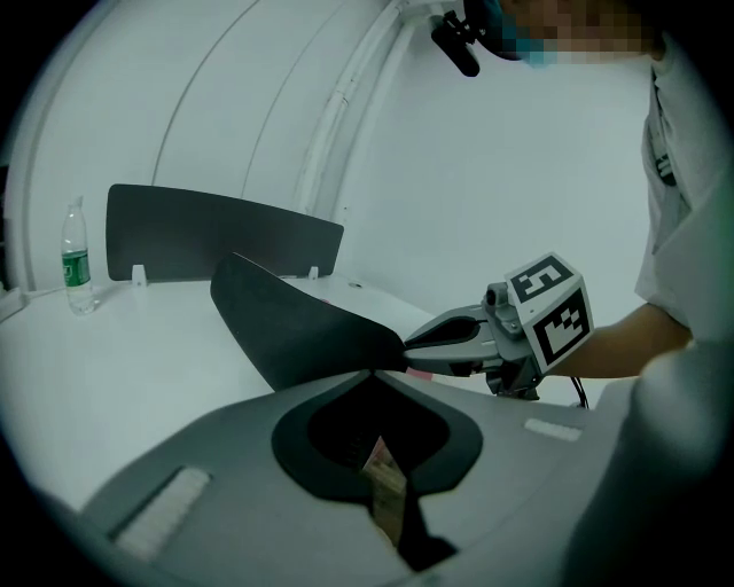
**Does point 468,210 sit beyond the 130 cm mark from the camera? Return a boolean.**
false

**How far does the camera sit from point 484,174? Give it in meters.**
0.585 m

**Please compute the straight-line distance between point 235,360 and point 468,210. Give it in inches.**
34.9 in

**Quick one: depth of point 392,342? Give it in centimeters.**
17.7 cm

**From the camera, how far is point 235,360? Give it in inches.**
8.8 in

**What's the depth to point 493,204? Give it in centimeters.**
58.6 cm

